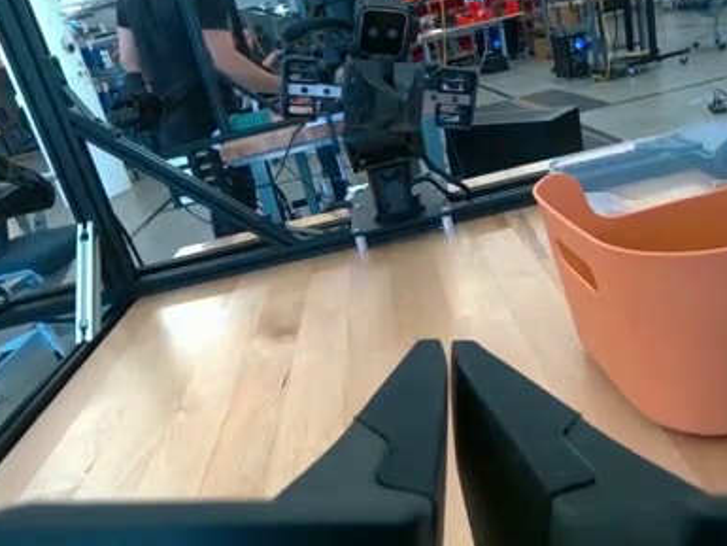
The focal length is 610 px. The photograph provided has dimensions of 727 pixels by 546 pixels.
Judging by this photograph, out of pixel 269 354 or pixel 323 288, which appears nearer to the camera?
pixel 269 354

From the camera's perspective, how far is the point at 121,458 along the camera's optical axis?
451 mm

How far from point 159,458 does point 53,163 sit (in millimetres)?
430

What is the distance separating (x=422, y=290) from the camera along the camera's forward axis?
1.931 ft

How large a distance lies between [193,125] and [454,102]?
1698 mm

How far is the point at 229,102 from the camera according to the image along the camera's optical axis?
213.9cm

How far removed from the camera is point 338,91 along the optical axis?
574mm

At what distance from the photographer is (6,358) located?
25.49 inches

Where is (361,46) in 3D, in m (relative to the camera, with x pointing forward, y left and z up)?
(0.588, 0.001, 0.219)

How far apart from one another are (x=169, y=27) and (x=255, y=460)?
6.438 feet

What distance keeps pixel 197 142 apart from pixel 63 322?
142.0cm

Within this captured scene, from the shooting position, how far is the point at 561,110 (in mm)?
2504

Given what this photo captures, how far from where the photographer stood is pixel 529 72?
18.263 feet

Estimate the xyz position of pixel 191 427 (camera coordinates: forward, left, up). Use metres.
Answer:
(0.464, 0.127, -0.115)

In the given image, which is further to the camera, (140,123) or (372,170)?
(140,123)

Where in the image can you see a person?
[180, 42]

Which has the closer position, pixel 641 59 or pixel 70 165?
pixel 70 165

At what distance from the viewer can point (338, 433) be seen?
410mm
